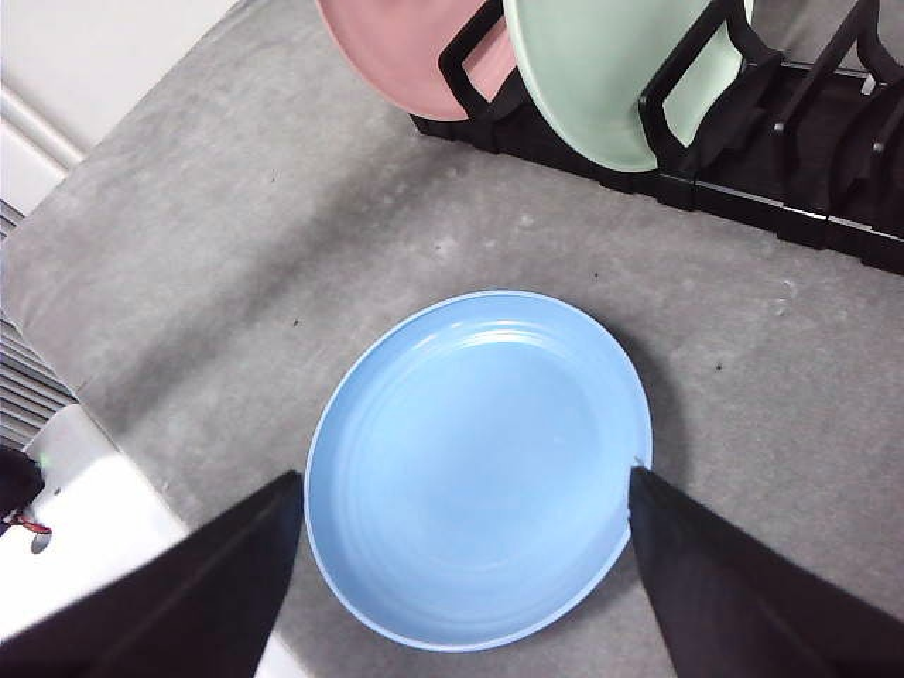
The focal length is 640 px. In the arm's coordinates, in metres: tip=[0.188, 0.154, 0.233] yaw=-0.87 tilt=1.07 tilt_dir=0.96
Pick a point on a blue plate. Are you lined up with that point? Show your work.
Blue plate: pixel (478, 444)
Going straight down, the gripper lands at: (666, 674)
Gap right in the picture ≈ -0.080 m
Gap up in the picture ≈ 0.118 m
Picture right, in the arm's axes = (cos(yaw), sin(yaw)) = (cos(-0.87), sin(-0.87)) = (0.645, -0.764)
Picture up, in the arm's axes = (-sin(yaw), cos(yaw)) = (0.764, 0.645)
Move = gap right × picture right + gap up × picture up = -0.080 × (0.645, -0.764) + 0.118 × (0.764, 0.645) = (0.039, 0.137) m
Goal = tip + move = (0.188, 0.154) + (0.039, 0.137) = (0.227, 0.291) m
Length of the move = √(0.039² + 0.137²) = 0.142 m
Lined up (within 0.02 m)? 0.142 ≥ 0.02, so no
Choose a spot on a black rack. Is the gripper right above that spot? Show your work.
Black rack: pixel (795, 154)
Going straight down, the gripper lands at: (666, 674)
Gap right in the picture ≈ 0.117 m
Gap up in the picture ≈ 0.223 m
Picture right, in the arm's axes = (cos(yaw), sin(yaw)) = (cos(-0.87), sin(-0.87)) = (0.645, -0.764)
Picture up, in the arm's axes = (-sin(yaw), cos(yaw)) = (0.764, 0.645)
Move = gap right × picture right + gap up × picture up = 0.117 × (0.645, -0.764) + 0.223 × (0.764, 0.645) = (0.246, 0.054) m
Goal = tip + move = (0.188, 0.154) + (0.246, 0.054) = (0.434, 0.208) m
Length of the move = √(0.246² + 0.054²) = 0.252 m
Lined up (within 0.02 m)? 0.252 ≥ 0.02, so no
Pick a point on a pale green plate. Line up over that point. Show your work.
Pale green plate: pixel (588, 55)
Going straight down, the gripper lands at: (666, 674)
Gap right in the picture ≈ 0.030 m (as if seen from straight overhead; perspective puts the point's pixel left of the landing spot)
Gap up in the picture ≈ 0.296 m
Picture right, in the arm's axes = (cos(yaw), sin(yaw)) = (cos(-0.87), sin(-0.87)) = (0.645, -0.764)
Picture up, in the arm's axes = (-sin(yaw), cos(yaw)) = (0.764, 0.645)
Move = gap right × picture right + gap up × picture up = 0.030 × (0.645, -0.764) + 0.296 × (0.764, 0.645) = (0.245, 0.168) m
Goal = tip + move = (0.188, 0.154) + (0.245, 0.168) = (0.433, 0.322) m
Length of the move = √(0.245² + 0.168²) = 0.297 m
Lined up to begin with (within 0.02 m)? 0.297 ≥ 0.02, so no
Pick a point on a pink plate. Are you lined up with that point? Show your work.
Pink plate: pixel (393, 41)
Going straight down, the gripper lands at: (666, 674)
Gap right in the picture ≈ -0.104 m
Gap up in the picture ≈ 0.411 m
Picture right, in the arm's axes = (cos(yaw), sin(yaw)) = (cos(-0.87), sin(-0.87)) = (0.645, -0.764)
Picture up, in the arm's axes = (-sin(yaw), cos(yaw)) = (0.764, 0.645)
Move = gap right × picture right + gap up × picture up = -0.104 × (0.645, -0.764) + 0.411 × (0.764, 0.645) = (0.247, 0.345) m
Goal = tip + move = (0.188, 0.154) + (0.247, 0.345) = (0.435, 0.499) m
Length of the move = √(0.247² + 0.345²) = 0.424 m
Lined up (within 0.02 m)? 0.424 ≥ 0.02, so no
